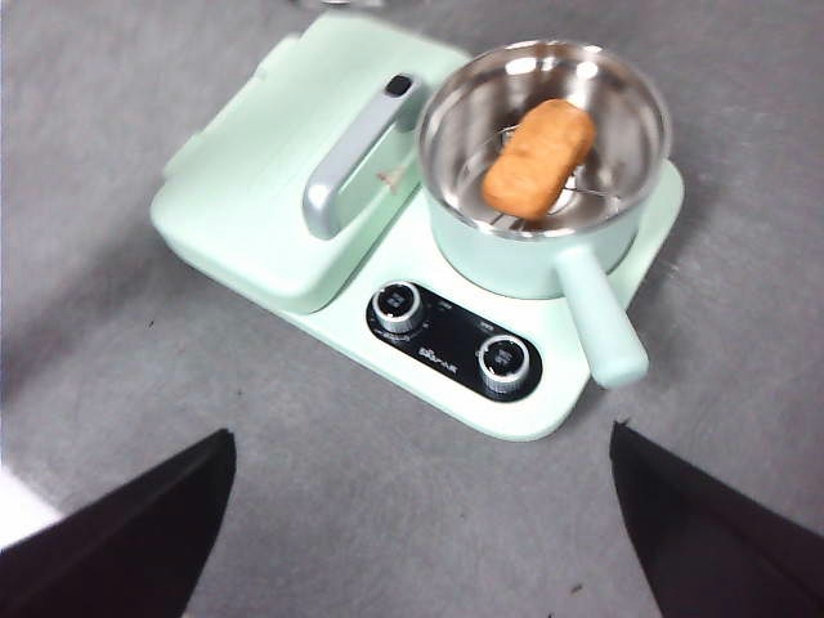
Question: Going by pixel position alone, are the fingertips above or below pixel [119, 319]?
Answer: below

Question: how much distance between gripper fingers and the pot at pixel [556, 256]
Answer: 0.255 m

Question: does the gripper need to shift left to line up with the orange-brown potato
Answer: no

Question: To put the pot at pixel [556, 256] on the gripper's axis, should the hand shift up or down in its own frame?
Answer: down

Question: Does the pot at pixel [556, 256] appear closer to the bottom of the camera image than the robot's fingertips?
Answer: no

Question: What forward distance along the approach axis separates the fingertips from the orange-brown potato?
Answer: 0.279 m

